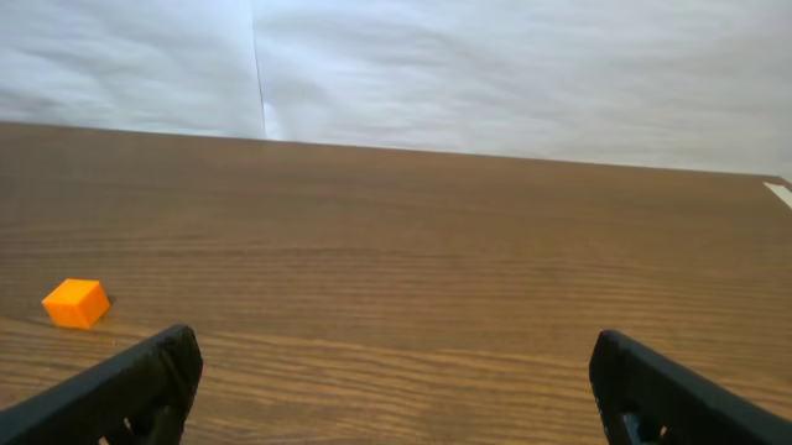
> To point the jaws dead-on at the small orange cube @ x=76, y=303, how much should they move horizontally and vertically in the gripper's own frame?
24.1 centimetres to the left / 11.9 centimetres down
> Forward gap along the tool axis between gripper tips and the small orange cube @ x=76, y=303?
16.0 centimetres
